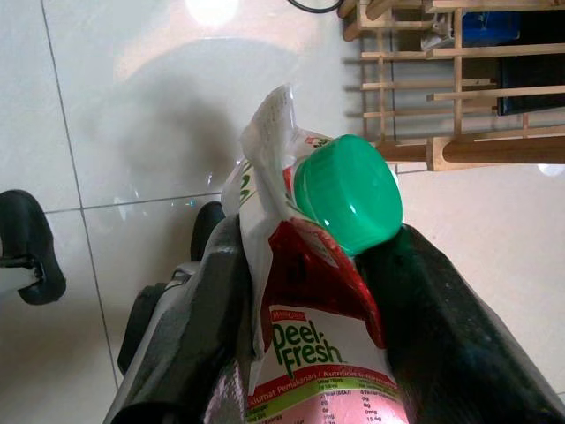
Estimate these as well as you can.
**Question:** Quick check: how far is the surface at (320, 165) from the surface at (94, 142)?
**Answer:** 609 millimetres

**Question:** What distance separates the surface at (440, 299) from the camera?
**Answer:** 62 millimetres

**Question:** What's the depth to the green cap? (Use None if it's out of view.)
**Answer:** 71 millimetres

